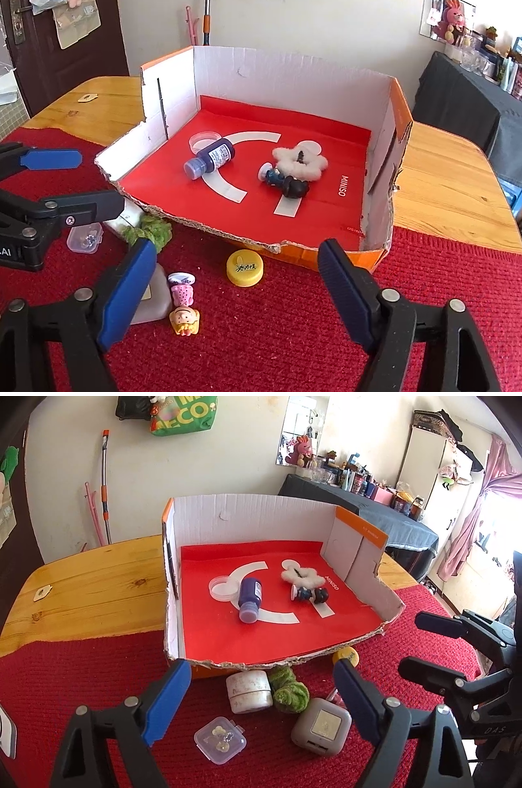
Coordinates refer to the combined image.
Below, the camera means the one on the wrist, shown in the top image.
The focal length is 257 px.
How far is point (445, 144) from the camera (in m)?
0.338
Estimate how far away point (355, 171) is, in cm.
28.0
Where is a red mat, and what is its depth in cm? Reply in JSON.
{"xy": [279, 346], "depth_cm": 15.1}
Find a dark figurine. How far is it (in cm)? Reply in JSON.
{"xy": [285, 183], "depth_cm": 24.4}
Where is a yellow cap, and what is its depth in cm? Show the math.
Pixel: (244, 267)
Edge pixels: (225, 268), (263, 268)
Span in the image = 263 − 225 = 38 px
Real span ≈ 2.9 cm
Distance = focal length × real span ÷ span in the image = 257 × 2.9 ÷ 38 = 19.6 cm
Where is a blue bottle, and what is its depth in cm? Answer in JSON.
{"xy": [211, 158], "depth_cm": 27.1}
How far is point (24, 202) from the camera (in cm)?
10.1
